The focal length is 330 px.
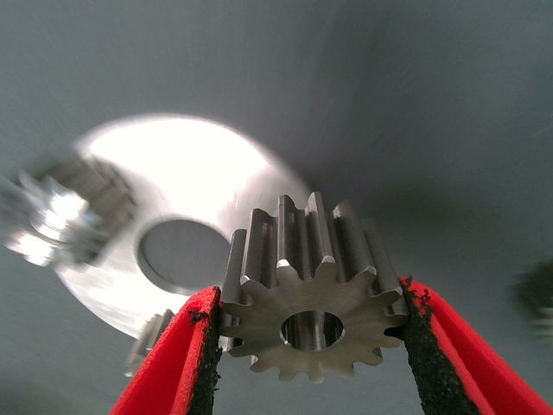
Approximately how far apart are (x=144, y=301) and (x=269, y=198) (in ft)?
0.306

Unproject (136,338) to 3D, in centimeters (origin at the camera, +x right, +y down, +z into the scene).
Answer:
(-8.5, 7.9, 19.2)

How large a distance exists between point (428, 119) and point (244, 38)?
8.1cm

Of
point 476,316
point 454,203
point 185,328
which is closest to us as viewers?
point 185,328

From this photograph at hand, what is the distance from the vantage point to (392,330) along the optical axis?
0.086 meters

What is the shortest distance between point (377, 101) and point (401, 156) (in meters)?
0.027

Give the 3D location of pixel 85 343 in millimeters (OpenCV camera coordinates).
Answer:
(-123, 89, 207)

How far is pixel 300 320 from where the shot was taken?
0.092m

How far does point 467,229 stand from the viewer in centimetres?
16.2

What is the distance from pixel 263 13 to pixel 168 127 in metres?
0.056

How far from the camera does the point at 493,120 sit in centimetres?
13.7

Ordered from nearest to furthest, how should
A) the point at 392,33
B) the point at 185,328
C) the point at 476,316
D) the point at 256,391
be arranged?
the point at 185,328 → the point at 392,33 → the point at 476,316 → the point at 256,391

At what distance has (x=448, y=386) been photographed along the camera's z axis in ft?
0.213

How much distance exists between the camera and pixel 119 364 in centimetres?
21.6

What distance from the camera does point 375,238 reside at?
0.091 meters

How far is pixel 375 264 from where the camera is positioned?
83 millimetres

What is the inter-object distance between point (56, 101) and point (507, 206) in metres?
0.204

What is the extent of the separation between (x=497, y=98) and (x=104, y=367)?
26.9 cm

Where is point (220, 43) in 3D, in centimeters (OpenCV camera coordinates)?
(-2.3, -6.0, 12.4)

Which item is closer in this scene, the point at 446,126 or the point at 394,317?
the point at 394,317

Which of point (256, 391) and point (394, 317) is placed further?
point (256, 391)

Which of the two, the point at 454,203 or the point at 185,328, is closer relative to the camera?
the point at 185,328

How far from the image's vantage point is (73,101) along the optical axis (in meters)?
0.132
